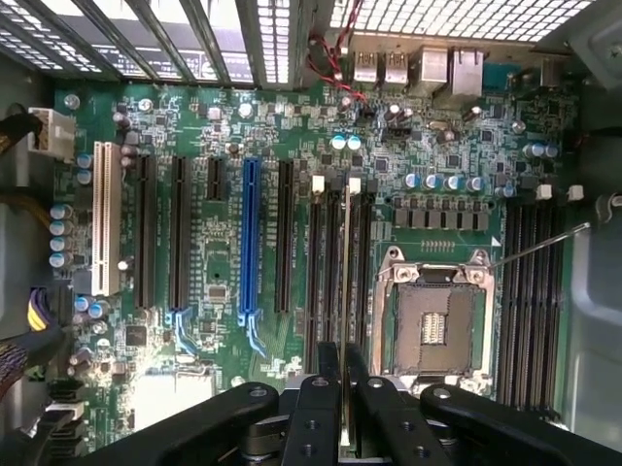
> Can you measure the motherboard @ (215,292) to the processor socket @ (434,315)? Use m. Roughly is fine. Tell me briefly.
Best guess: 0.14 metres.
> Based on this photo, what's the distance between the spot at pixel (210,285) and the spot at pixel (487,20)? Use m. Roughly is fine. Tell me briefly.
~0.20 metres
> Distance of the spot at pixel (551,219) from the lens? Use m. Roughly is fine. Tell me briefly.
Depth: 0.24 metres.
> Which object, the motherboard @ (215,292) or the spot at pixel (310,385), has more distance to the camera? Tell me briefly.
Looks like the motherboard @ (215,292).
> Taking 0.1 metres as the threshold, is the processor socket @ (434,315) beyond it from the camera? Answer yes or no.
yes
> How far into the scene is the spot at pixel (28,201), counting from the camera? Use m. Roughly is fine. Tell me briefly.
About 0.21 metres.
